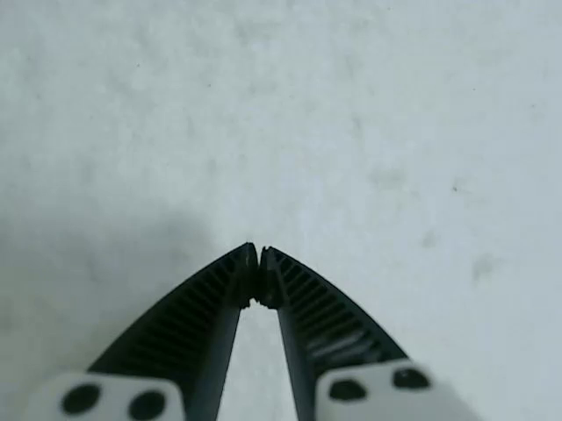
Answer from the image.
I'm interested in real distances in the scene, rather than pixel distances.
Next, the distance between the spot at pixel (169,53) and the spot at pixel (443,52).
15.1 cm
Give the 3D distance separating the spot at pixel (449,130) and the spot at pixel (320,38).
8.8 cm
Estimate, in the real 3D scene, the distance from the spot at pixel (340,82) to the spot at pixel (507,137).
10.7 cm
